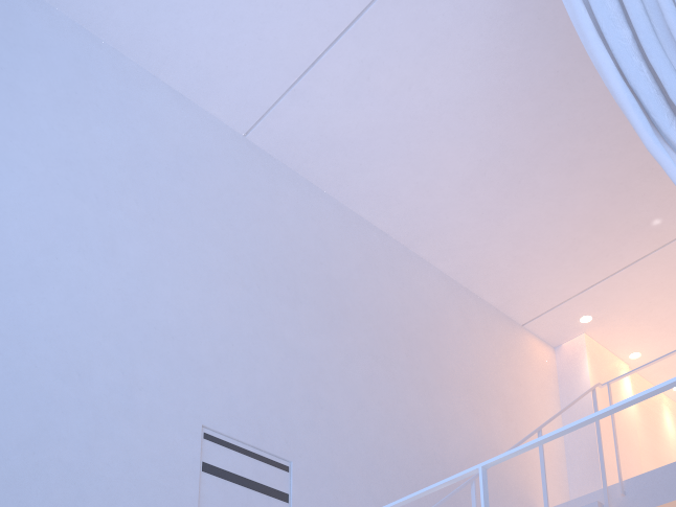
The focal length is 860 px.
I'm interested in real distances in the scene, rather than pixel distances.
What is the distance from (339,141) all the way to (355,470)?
1.25 m

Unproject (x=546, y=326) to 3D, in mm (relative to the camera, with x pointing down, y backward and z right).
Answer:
(356, -4538, 1036)

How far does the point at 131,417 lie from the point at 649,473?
2.19 m

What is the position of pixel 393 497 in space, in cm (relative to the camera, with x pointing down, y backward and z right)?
(87, -321, 22)

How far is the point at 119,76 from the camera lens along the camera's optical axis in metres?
3.29

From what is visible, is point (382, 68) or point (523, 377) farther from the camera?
point (523, 377)

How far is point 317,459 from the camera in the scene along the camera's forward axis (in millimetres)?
3025

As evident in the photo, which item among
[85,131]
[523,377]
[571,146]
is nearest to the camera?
[85,131]

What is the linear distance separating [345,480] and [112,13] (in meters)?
1.68

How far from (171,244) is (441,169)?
4.00 feet

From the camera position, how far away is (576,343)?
4587 mm

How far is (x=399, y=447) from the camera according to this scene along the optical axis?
11.1ft

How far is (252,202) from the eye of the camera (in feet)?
11.4

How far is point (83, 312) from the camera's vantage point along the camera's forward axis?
2645mm

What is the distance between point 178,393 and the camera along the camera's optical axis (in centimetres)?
274

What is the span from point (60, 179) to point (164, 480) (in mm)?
966

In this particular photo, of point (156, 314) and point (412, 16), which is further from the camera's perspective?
point (412, 16)

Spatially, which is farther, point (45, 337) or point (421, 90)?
point (421, 90)

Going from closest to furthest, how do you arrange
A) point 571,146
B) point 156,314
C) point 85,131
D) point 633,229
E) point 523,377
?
point 156,314 → point 85,131 → point 571,146 → point 633,229 → point 523,377

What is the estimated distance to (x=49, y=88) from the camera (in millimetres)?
3030

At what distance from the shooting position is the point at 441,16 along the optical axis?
331cm

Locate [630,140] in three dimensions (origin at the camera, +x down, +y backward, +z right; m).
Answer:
(-0.37, -3.70, 1.09)

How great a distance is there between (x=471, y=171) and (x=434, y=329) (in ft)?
2.06
